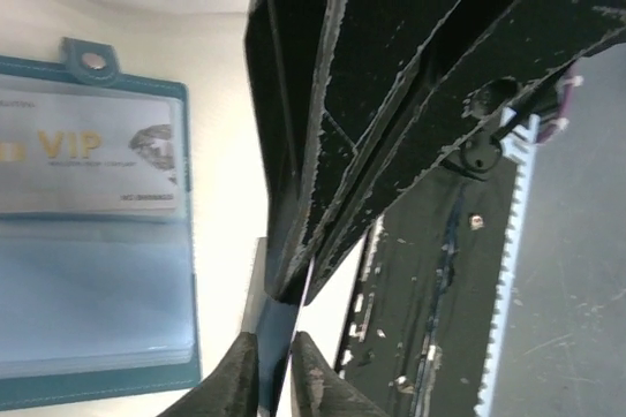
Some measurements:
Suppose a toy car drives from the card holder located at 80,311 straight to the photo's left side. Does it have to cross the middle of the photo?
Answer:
No.
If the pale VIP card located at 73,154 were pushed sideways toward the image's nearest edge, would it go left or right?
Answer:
Left.
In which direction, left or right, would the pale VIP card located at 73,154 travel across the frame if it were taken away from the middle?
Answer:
Left.
